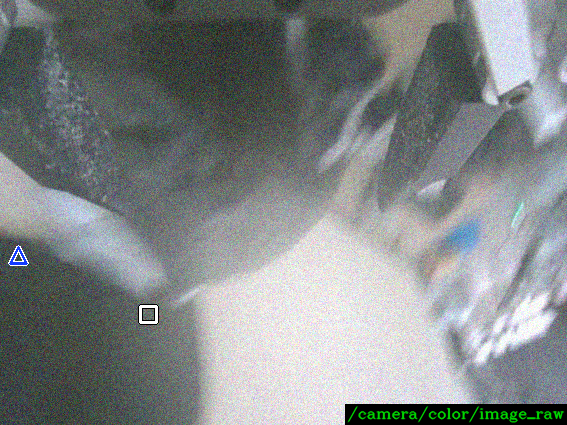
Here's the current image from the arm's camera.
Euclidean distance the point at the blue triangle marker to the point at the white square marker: 168 mm
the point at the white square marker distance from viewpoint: 425 mm
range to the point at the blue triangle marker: 360 mm
